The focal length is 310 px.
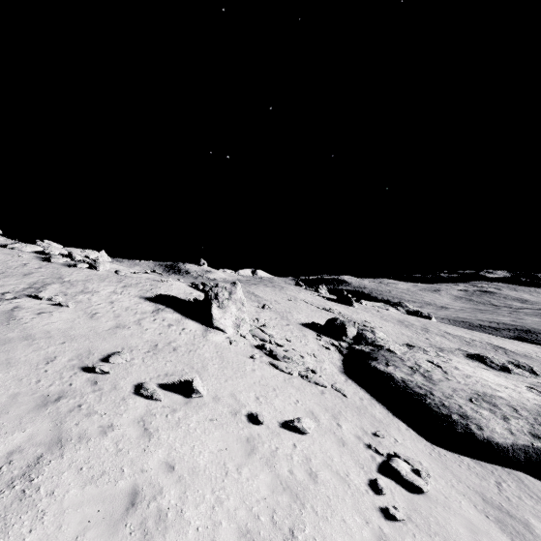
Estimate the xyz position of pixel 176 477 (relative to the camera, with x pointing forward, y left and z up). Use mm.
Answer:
(7189, 2278, -5039)

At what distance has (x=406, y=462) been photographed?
11302 millimetres

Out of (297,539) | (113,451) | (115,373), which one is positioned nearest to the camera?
(297,539)

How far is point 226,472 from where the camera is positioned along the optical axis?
789cm

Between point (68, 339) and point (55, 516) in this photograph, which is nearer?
point (55, 516)

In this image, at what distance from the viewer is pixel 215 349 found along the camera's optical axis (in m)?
15.9

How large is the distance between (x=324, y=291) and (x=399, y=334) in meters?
35.0

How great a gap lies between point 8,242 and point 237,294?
59.2 feet

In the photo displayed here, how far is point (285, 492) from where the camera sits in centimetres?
793

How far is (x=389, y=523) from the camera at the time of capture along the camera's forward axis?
8161mm

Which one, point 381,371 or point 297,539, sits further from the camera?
point 381,371

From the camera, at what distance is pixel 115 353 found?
39.2 feet

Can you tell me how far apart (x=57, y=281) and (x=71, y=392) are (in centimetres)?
1189

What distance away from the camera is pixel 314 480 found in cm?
878

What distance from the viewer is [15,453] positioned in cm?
650

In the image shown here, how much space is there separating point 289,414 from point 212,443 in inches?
166

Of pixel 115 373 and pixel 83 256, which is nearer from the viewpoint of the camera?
pixel 115 373

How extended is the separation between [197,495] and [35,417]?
4721 millimetres

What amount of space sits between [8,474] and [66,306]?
10799 mm

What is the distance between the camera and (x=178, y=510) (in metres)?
6.34

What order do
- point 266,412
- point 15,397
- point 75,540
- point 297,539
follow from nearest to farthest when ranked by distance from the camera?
point 75,540, point 297,539, point 15,397, point 266,412

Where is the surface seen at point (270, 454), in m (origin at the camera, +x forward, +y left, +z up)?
(9.28, 0.01, -5.70)

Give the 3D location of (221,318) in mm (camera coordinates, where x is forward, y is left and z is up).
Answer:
(19355, 3147, -3148)
